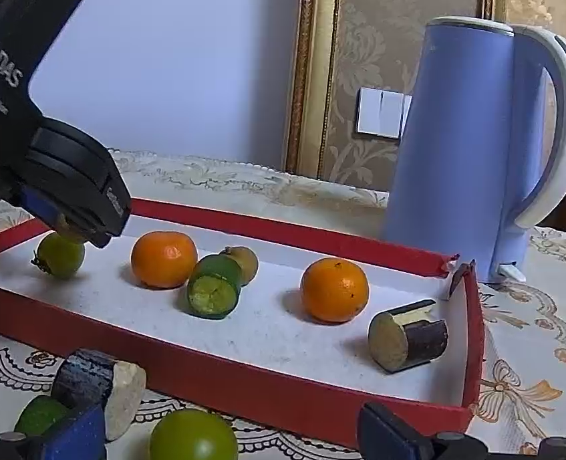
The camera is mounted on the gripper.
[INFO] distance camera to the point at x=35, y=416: 0.164 metres
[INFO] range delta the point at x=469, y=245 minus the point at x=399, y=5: -0.482 metres
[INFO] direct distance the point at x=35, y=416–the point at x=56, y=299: 0.155 metres
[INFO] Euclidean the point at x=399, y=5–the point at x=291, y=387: 0.906 metres
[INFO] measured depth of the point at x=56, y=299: 0.306 metres
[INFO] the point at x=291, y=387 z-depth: 0.203 metres
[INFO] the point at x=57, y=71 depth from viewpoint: 1.023 metres
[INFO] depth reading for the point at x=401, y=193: 0.471 metres
